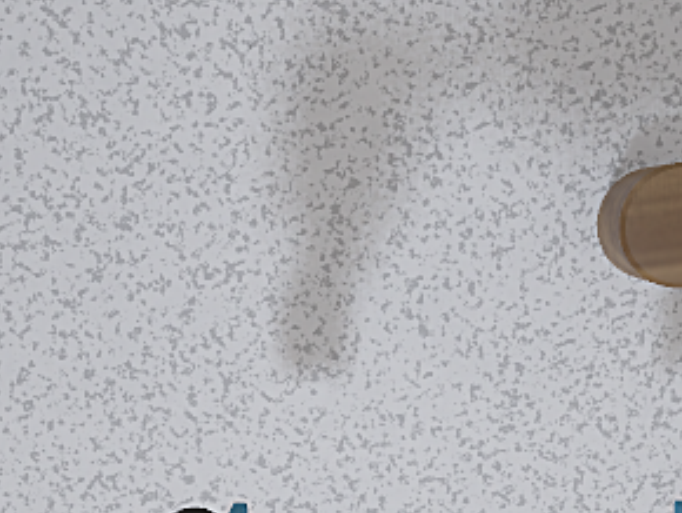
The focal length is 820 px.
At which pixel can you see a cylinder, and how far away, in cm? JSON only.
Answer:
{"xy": [671, 224], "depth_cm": 15.9}

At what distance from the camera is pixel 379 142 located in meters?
0.184

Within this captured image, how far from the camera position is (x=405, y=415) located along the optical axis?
0.613ft

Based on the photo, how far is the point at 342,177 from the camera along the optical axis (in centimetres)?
18.5

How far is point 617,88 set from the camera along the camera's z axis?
17.9 centimetres

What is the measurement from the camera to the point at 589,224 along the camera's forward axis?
18.1 cm
